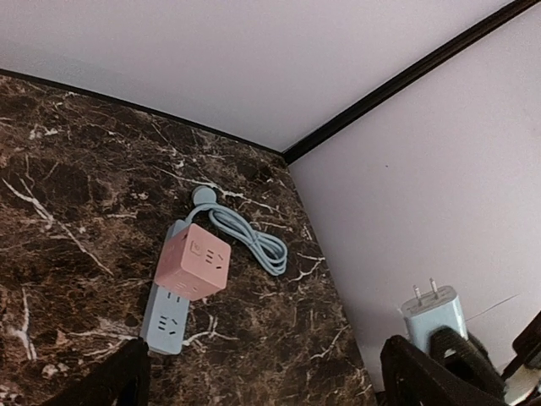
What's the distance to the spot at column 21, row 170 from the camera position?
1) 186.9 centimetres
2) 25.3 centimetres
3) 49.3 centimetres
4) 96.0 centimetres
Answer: 2) 25.3 centimetres
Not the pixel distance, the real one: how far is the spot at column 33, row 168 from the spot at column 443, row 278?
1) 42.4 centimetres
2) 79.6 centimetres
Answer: 2) 79.6 centimetres
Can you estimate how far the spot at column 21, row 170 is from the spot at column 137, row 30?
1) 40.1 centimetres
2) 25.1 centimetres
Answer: 2) 25.1 centimetres
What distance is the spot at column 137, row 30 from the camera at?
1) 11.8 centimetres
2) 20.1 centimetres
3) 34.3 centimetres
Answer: 3) 34.3 centimetres
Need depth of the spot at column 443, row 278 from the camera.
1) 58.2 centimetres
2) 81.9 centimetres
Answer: 1) 58.2 centimetres
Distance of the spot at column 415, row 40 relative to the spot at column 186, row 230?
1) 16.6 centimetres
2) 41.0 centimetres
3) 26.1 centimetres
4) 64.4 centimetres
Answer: 4) 64.4 centimetres
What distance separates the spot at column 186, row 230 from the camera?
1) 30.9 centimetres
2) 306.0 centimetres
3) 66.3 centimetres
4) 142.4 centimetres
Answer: 1) 30.9 centimetres
